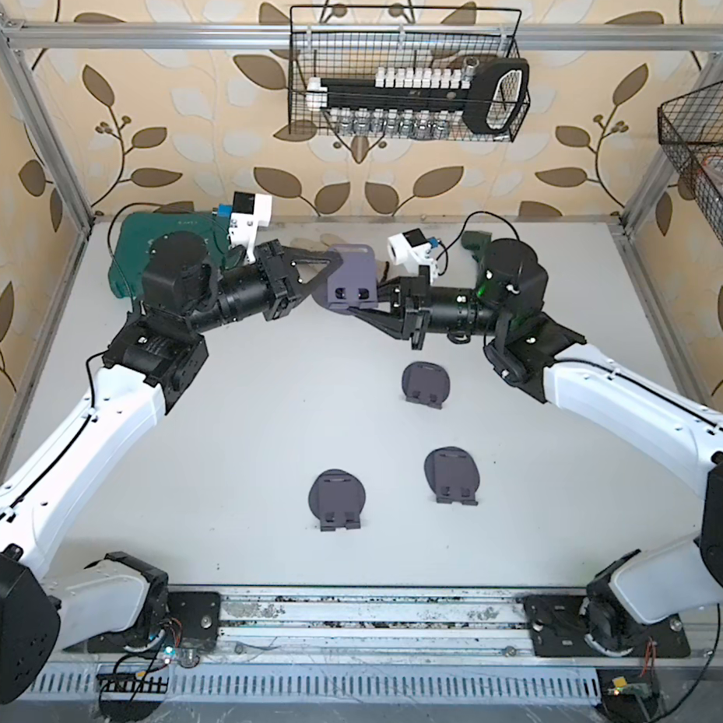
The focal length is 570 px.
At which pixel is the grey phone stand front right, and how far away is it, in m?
(450, 472), 0.880 m
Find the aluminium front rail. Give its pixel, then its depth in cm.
(250, 629), 76.9 cm
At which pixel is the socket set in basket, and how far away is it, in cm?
(487, 95), 84.7 cm
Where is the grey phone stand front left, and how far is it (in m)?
(336, 498), 0.855 m
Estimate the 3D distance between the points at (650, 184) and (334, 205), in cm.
64.6
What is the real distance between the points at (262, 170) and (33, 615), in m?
0.89
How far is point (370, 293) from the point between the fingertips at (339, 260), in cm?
5.3
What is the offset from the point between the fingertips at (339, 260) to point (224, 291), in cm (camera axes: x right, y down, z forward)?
-12.5, 3.5, -6.8
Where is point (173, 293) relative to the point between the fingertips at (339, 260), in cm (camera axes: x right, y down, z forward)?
-16.1, 3.5, -14.2
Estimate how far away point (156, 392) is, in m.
0.53
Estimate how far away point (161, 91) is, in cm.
102.8
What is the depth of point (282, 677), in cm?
72.1
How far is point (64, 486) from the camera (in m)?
0.45
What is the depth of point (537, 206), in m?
1.24
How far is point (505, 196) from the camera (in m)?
1.21
